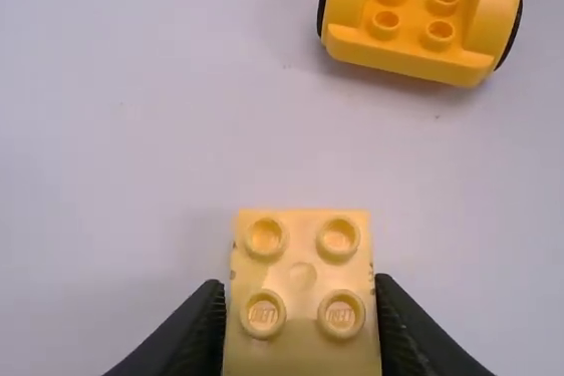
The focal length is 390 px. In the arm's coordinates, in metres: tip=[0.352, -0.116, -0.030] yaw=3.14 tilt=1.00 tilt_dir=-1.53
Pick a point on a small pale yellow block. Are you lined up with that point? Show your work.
Small pale yellow block: pixel (301, 274)
Spot straight below the gripper: (297, 298)
Gap right in the picture ≈ 0.001 m
Gap up in the picture ≈ 0.003 m
Picture right, in the arm's axes = (cos(yaw), sin(yaw)) = (cos(3.14), sin(3.14)) = (-1.000, 0.002)
Picture up, in the arm's axes = (-sin(yaw), cos(yaw)) = (-0.002, -1.000)
Move = gap right · picture right + gap up · picture up = 0.001 · (-1.000, 0.002) + 0.003 · (-0.002, -1.000) = (-0.001, -0.003) m
New position = tip + move = (0.352, -0.116) + (-0.001, -0.003) = (0.351, -0.119) m
Distance to move = √((-0.001)² + (-0.003)²) = 0.003 m
Lined up (within 0.02 m)? 0.003 < 0.02, so yes
